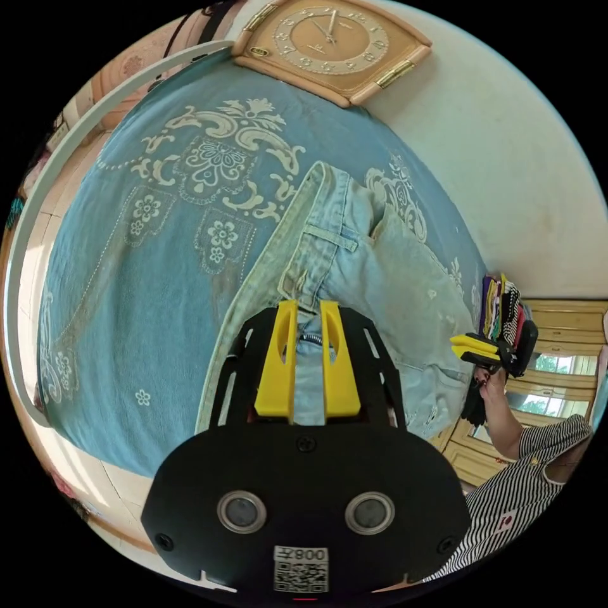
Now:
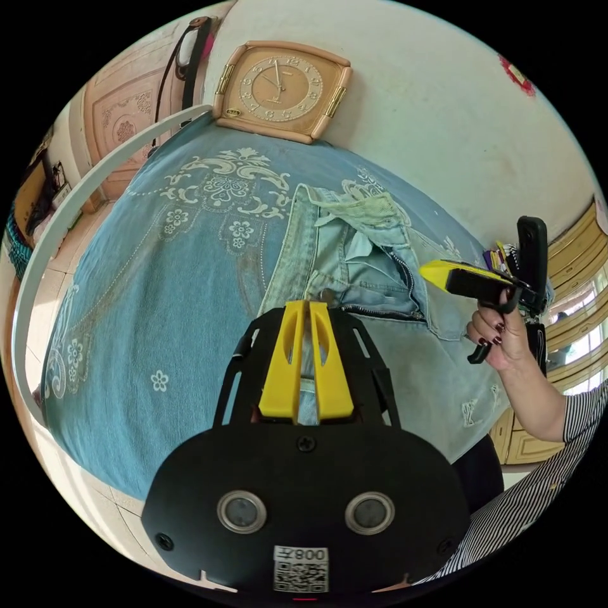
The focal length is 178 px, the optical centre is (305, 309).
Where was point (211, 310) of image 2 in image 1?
[183, 339]
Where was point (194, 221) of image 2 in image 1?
[167, 217]
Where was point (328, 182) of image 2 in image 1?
[350, 168]
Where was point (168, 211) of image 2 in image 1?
[136, 200]
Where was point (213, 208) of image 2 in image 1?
[192, 195]
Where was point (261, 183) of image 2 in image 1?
[264, 158]
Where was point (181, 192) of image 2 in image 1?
[157, 166]
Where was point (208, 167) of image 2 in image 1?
[200, 125]
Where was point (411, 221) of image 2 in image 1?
[427, 235]
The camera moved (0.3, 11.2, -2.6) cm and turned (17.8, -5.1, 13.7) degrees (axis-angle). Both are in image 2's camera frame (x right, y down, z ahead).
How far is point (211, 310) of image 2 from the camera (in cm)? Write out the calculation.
Match in image 1: (183, 339)
Lens distortion: too large to triangulate
Estimated depth ~ 18.1 cm
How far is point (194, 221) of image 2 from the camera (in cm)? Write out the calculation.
Match in image 1: (167, 217)
Lens distortion: too large to triangulate
Estimated depth ~ 21.1 cm
